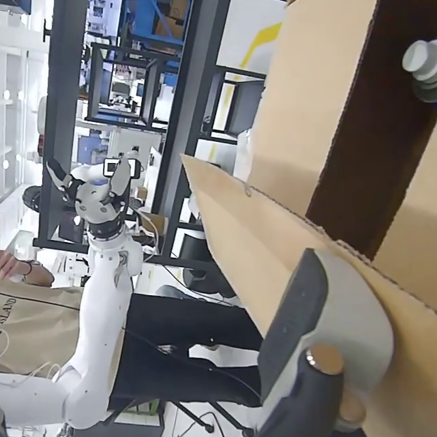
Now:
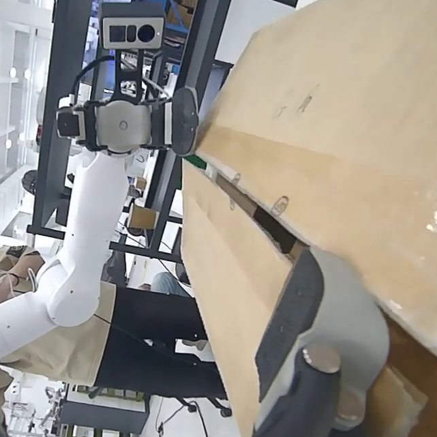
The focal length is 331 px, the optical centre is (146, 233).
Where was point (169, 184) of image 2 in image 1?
[177, 190]
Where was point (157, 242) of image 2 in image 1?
[169, 247]
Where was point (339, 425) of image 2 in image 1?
on the gripper
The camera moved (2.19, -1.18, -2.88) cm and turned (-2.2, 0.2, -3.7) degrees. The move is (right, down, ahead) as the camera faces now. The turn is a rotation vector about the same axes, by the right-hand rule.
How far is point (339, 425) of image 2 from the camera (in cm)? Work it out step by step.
In image 1: it moves with the camera, so can't triangulate
Estimated depth ≈ 7.1 cm
